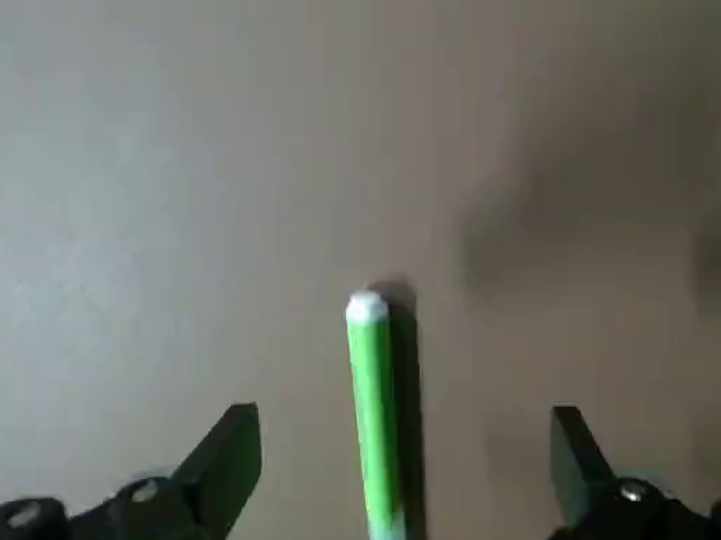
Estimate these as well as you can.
1. Relative to where the hand is now, is the light green marker left or right?
left
2. I need the approach-axis distance from the fingertips to the light green marker. In millimeters, please. Roughly is fine. Leave out the unit.
43
